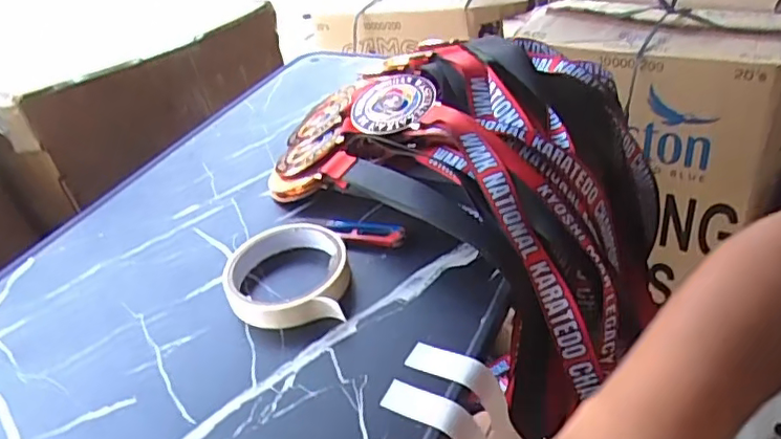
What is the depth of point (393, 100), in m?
0.535
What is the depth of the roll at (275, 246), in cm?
43.7
